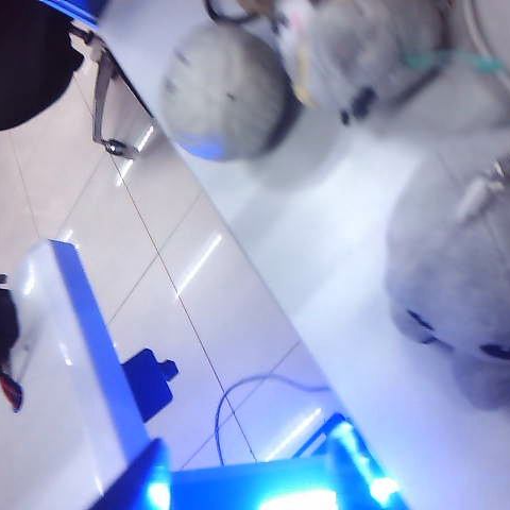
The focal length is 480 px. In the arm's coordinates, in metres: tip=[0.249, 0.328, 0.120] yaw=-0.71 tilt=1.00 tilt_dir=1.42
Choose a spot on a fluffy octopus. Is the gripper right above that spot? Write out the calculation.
Fluffy octopus: at (509, 288)
Going straight down, the gripper lands at: (437, 418)
Offset right in the image ≈ 0.041 m
Offset up in the image ≈ 0.032 m
Image right, in the arm's axes = (cos(yaw), sin(yaw)) = (cos(-0.71), sin(-0.71)) = (0.758, -0.652)
Image up, in the arm's axes = (-sin(yaw), cos(yaw)) = (0.652, 0.758)
Move = offset right × image right + offset up × image up = 0.041 × (0.758, -0.652) + 0.032 × (0.652, 0.758) = (0.052, -0.002) m
New position = tip + move = (0.249, 0.328) + (0.052, -0.002) = (0.301, 0.326) m
Distance to move = √(0.052² + (-0.002)²) = 0.052 m
Lined up (within 0.02 m)? 0.052 ≥ 0.02, so no
